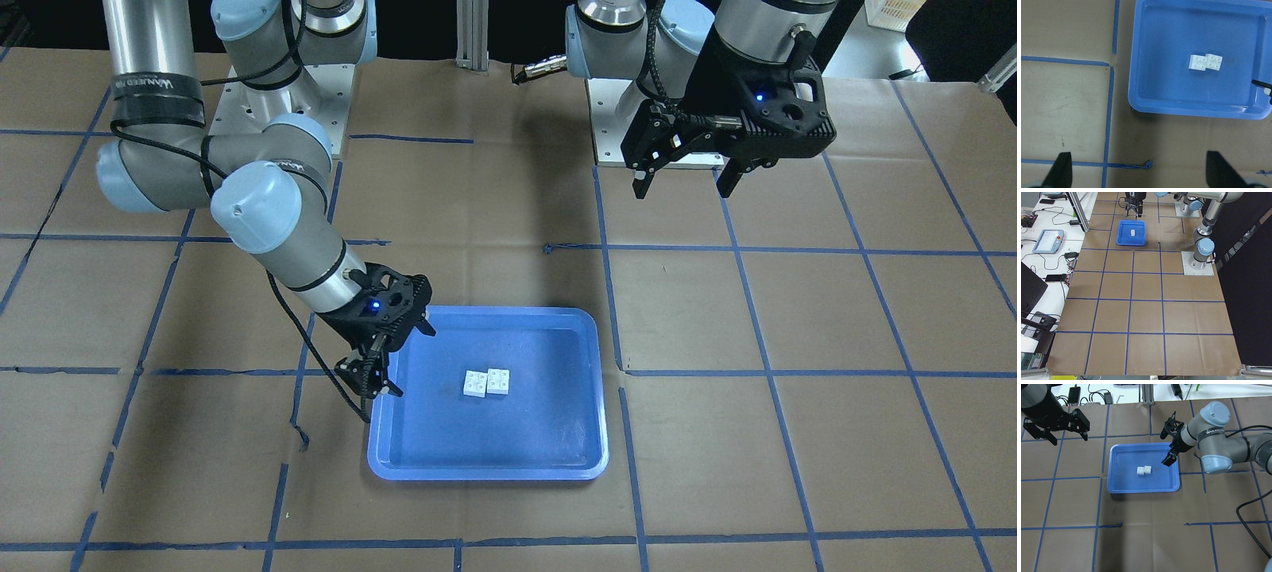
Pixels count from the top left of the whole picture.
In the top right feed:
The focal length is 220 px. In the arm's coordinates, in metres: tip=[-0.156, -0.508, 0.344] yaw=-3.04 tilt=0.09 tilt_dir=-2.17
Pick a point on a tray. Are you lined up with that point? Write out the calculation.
Tray: at (1183, 97)
Spot straight below the gripper: (1120, 93)
Gap right in the image ≈ 0.147 m
Gap up in the image ≈ -0.015 m
Image right, in the arm's axes = (cos(yaw), sin(yaw)) = (cos(-3.04), sin(-3.04)) = (-0.995, -0.101)
Image up, in the arm's axes = (-sin(yaw), cos(yaw)) = (0.101, -0.995)
Move = gap right * image right + gap up * image up = 0.147 * (-0.995, -0.101) + (-0.015) * (0.101, -0.995) = (-0.148, 0.000) m
Target = tip + move = (-0.156, -0.508) + (-0.148, 0.000) = (-0.304, -0.508) m
Distance to move = sqrt((-0.148)^2 + 0.000^2) = 0.148 m
Lined up (within 0.02 m)? 0.148 >= 0.02, so no
